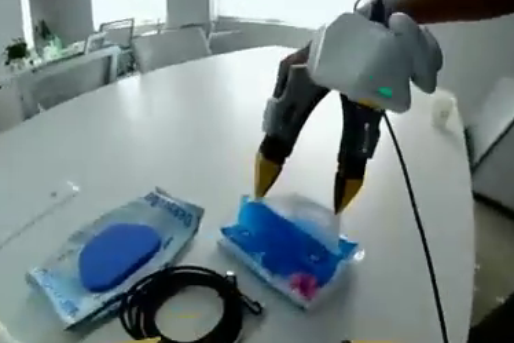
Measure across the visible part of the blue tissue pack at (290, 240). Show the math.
Actual size ≈ 14.1 cm
Opposite edges: (241, 205), (340, 277)
Size in the image = √((340 - 241)² + (277 - 205)²) = 122 px
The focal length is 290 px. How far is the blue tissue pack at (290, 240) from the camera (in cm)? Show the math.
Depth = focal length × actual size / size in the image = 290 × 14.1 / 122 = 33.5 cm
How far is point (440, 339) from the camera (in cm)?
23.8
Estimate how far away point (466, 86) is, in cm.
145.2
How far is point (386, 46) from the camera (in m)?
0.165
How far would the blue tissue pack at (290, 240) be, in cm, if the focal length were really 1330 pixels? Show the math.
Depth = focal length × actual size / size in the image = 1330 × 14.1 / 122 = 153.7 cm
